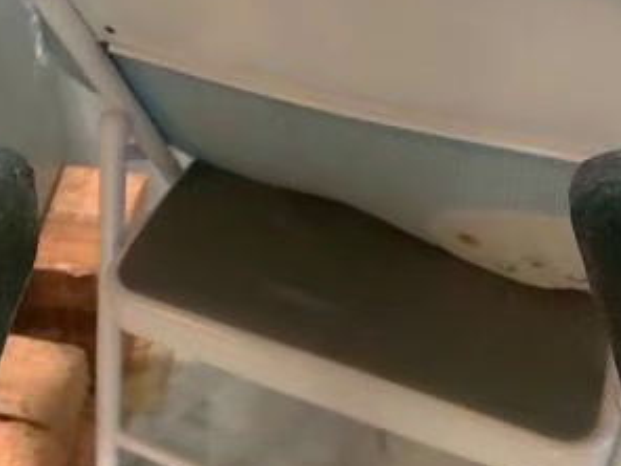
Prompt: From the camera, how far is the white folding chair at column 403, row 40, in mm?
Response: approx. 430 millimetres

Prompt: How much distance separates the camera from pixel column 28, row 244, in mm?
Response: approx. 95 millimetres

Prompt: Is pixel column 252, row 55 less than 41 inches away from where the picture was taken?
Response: yes

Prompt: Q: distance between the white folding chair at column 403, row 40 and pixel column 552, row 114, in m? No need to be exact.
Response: approx. 0.08 metres

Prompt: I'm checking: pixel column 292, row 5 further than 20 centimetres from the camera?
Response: yes

